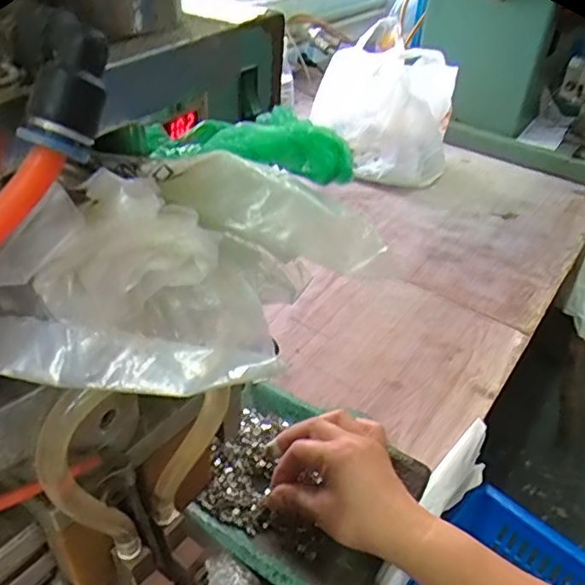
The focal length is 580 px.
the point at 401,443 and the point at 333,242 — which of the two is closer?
the point at 333,242

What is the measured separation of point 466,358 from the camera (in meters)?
0.681

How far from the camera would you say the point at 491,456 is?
1.484 meters

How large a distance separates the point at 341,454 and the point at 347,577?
8.6 centimetres

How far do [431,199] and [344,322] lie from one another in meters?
0.391

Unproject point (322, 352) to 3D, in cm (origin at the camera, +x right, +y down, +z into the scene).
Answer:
(3.5, 6.9, 66.5)

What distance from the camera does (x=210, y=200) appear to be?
0.148 meters

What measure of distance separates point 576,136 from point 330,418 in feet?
2.860

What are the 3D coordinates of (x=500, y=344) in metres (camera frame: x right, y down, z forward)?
(0.255, 0.064, 0.708)

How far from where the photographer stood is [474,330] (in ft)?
2.354

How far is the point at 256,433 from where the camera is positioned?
0.488m

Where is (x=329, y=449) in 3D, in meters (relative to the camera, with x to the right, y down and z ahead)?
(0.026, 0.112, 0.410)

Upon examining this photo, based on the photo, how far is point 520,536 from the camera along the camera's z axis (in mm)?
883

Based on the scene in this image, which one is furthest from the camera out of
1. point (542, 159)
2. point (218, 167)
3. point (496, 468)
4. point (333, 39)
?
point (496, 468)

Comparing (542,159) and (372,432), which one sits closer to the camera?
(372,432)

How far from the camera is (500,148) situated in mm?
1132

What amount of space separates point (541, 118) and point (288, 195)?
1076 millimetres

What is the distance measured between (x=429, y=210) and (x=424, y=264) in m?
0.168

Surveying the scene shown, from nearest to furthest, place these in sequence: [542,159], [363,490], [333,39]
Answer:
[363,490], [542,159], [333,39]

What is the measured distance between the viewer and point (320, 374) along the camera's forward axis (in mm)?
636

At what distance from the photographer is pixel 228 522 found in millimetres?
425

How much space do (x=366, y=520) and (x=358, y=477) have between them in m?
0.028

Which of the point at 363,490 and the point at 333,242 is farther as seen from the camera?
the point at 363,490
